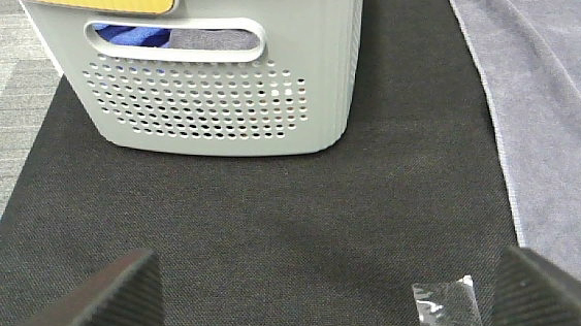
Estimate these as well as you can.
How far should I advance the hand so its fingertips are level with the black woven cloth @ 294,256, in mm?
238 millimetres
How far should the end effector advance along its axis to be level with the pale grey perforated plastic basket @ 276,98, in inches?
10.9 inches
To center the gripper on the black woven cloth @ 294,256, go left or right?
left
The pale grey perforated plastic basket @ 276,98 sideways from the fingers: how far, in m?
left by 0.036 metres
